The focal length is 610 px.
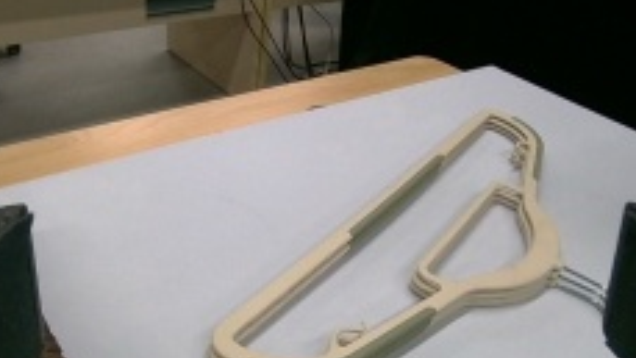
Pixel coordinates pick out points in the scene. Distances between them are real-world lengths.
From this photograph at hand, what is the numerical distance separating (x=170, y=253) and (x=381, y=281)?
0.140m

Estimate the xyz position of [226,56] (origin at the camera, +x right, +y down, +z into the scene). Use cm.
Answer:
(-30.3, -39.8, 195.3)

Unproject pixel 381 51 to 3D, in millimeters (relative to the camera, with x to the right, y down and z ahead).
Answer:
(160, -331, 1595)

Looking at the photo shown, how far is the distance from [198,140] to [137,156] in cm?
5.9

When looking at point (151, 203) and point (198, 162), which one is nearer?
point (151, 203)

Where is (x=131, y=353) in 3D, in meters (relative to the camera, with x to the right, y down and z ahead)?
(-0.102, 0.095, 0.318)

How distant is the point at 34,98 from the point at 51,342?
1840 mm

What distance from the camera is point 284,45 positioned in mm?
1940

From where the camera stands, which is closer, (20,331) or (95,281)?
(20,331)

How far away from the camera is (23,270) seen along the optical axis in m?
0.086

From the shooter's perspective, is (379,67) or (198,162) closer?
(198,162)

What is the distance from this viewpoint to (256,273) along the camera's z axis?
15.30 inches

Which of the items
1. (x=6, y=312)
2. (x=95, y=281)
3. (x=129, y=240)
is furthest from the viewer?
(x=129, y=240)

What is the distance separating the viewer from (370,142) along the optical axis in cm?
56.0

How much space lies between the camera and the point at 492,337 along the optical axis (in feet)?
1.216

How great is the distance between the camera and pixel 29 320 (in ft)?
0.287

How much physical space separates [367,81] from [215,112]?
8.13 inches

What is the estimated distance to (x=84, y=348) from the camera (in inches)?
12.39

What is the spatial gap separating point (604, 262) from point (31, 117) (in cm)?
164.7

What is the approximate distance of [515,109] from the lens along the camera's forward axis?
0.666 metres

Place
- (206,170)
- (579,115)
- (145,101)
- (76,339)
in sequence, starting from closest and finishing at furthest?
(76,339), (206,170), (579,115), (145,101)

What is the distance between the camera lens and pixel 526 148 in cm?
56.9

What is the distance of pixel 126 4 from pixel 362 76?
98.7cm
